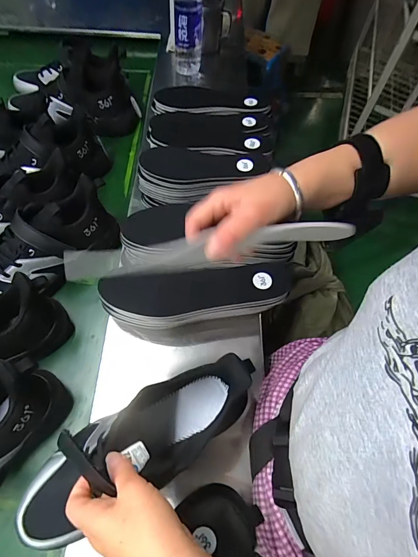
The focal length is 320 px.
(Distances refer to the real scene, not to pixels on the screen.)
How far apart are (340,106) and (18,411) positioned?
229.6cm

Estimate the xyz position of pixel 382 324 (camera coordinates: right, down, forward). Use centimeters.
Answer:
(10.9, 3.1, 21.0)

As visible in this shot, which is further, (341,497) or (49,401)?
(49,401)

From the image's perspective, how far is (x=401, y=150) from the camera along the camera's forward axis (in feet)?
1.095

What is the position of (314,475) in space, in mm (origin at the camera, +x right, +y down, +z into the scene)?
(79, 152, 241)

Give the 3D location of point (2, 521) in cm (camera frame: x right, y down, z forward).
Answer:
(-25.8, 30.3, 36.1)

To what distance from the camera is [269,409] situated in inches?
14.33

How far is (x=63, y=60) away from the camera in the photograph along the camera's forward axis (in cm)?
69.0

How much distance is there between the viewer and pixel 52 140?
1.863 feet

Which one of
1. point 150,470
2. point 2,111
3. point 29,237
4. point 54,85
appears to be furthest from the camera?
point 54,85

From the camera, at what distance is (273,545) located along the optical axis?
304 mm

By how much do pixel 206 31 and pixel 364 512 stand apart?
0.963 metres

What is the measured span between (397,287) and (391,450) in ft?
0.320

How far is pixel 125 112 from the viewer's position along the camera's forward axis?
27.79 inches

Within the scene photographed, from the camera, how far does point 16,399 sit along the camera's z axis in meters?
0.353

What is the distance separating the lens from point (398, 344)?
0.650 feet

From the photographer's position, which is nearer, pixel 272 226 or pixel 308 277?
pixel 272 226

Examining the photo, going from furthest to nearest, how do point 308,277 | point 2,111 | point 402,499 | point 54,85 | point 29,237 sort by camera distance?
1. point 308,277
2. point 54,85
3. point 2,111
4. point 29,237
5. point 402,499

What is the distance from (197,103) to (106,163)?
0.218m

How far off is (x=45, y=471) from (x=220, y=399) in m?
0.219

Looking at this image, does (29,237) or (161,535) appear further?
(29,237)

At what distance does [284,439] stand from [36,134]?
1.981 feet

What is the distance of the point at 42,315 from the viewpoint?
432 mm
